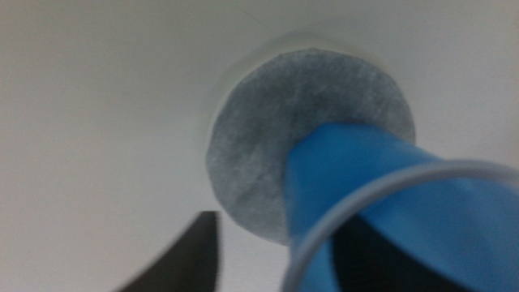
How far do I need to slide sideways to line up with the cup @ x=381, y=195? 48 mm to the right, more or less.
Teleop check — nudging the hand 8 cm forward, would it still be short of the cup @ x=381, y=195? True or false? False
